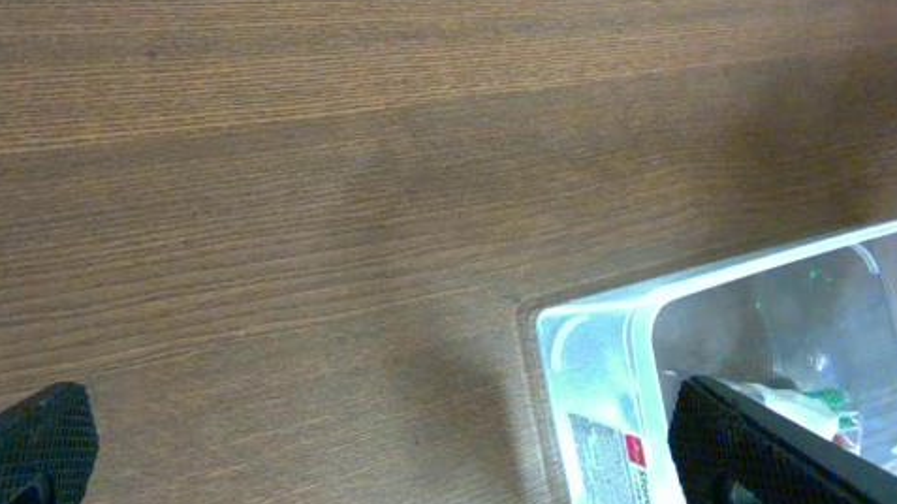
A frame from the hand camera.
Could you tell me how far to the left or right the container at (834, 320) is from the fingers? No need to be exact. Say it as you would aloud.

right: thirty-one centimetres

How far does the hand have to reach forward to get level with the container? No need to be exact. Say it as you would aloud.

twenty-six centimetres

